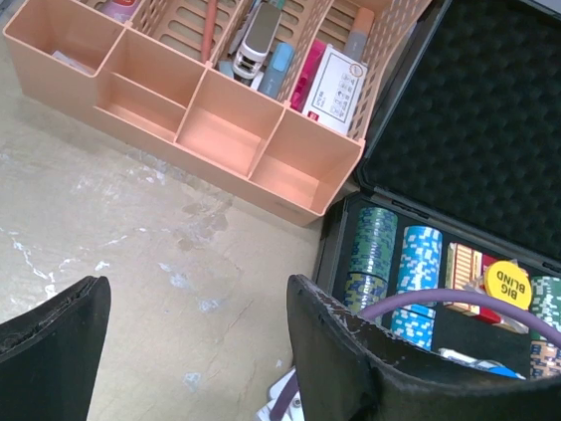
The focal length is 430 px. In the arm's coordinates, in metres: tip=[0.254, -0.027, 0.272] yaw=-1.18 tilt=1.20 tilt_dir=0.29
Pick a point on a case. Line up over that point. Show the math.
Case: at (495, 164)
Where the gripper would land: (136, 337)
Gap right in the image ≈ 0.350 m
Gap up in the image ≈ 0.173 m
Image right, in the arm's axes = (cos(yaw), sin(yaw)) = (cos(-1.18), sin(-1.18)) = (0.381, -0.925)
Image up, in the arm's axes = (-sin(yaw), cos(yaw)) = (0.925, 0.381)
Move = gap right × image right + gap up × image up = 0.350 × (0.381, -0.925) + 0.173 × (0.925, 0.381) = (0.293, -0.258) m
New position = tip + move = (0.254, -0.027) + (0.293, -0.258) = (0.547, -0.285) m
Distance to move = √(0.293² + (-0.258)²) = 0.390 m
Lined up already (within 0.02 m)? 0.390 ≥ 0.02, so no
